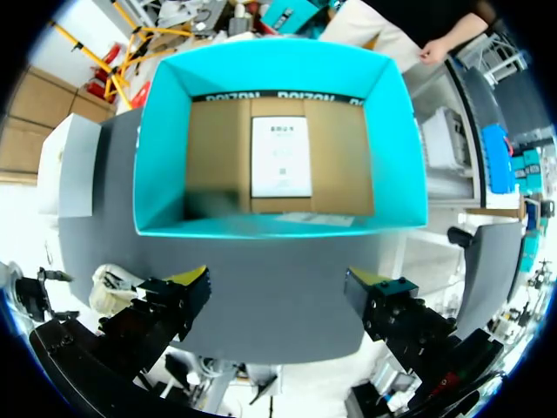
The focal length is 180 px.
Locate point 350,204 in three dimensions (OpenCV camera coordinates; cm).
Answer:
(13.8, -0.4, 34.2)

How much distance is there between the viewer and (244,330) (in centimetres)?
35.0

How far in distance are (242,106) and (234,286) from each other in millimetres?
373

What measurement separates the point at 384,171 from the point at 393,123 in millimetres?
93

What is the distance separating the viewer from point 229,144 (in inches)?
13.47

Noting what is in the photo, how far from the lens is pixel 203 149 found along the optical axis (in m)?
0.339

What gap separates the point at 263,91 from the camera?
315mm

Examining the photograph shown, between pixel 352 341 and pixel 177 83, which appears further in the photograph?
pixel 352 341

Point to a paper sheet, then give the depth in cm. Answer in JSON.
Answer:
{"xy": [280, 157], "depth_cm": 34.5}

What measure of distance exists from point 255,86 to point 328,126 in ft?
0.549

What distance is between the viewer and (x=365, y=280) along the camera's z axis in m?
0.089

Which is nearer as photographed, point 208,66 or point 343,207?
point 208,66

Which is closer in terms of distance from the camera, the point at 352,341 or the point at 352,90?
the point at 352,90

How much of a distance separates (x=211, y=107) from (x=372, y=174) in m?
0.366

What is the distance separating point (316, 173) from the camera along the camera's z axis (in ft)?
1.130

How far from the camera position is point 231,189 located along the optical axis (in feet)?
1.124

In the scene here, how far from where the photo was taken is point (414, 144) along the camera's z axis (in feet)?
0.664

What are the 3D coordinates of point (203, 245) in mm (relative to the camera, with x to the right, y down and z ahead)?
(-155, 79, 346)
